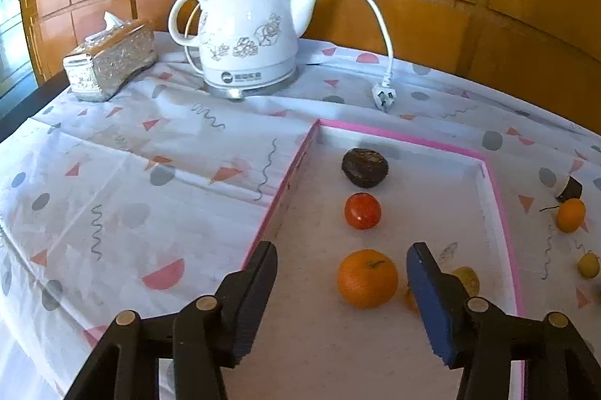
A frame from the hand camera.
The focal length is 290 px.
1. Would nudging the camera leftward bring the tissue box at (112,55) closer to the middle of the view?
yes
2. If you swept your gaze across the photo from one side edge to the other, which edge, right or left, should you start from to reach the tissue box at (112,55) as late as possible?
right
